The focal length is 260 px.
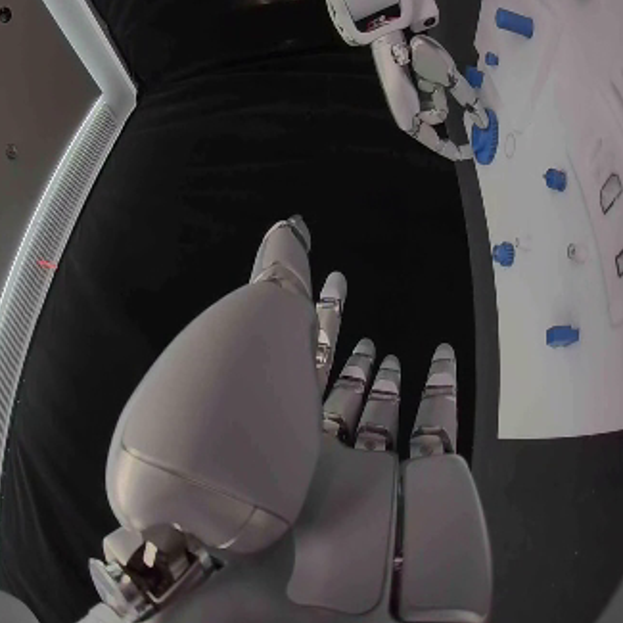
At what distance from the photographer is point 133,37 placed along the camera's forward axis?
80.0cm

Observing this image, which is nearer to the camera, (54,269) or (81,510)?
(81,510)

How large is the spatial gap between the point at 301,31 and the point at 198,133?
0.560 meters

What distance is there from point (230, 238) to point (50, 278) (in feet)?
3.161

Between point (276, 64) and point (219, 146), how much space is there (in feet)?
1.324

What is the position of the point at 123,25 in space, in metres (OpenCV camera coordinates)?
(-0.910, -1.168, 0.748)

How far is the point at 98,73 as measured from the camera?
79.5cm

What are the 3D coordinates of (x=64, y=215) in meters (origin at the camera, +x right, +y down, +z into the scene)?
(-1.138, -0.333, 0.807)

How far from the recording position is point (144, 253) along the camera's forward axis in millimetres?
740

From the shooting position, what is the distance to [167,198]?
781 millimetres

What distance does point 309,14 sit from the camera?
77.0 centimetres

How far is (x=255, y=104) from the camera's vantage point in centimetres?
81.9

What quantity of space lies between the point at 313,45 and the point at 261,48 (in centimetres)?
23.3

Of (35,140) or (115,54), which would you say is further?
(115,54)

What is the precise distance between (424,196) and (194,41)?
44.82 inches

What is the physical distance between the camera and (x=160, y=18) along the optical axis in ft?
2.465

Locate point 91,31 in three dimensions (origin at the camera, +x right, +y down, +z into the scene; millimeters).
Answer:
(-1100, -1164, 683)

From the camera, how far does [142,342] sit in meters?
0.673

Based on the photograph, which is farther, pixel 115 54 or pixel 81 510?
pixel 115 54

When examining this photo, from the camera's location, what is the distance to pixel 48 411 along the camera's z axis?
2.131 ft

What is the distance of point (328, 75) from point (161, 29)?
85.9 centimetres
